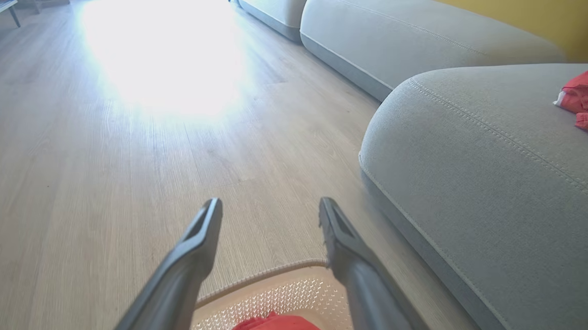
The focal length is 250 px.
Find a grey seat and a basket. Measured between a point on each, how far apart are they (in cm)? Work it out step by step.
Grey seat: at (487, 177), depth ≈ 37.2 cm
Basket: at (269, 300), depth ≈ 40.5 cm
Offset across the image ≈ 38.9 cm
Depth offset = 40.5 - 37.2 = 3.3 cm
Straight-line distance = √(offset across the image² + depth offset²) = √(38.9² + 3.3²) = 39.0 cm
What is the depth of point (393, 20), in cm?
94.8
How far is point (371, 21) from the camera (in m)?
1.02
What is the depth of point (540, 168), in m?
0.32
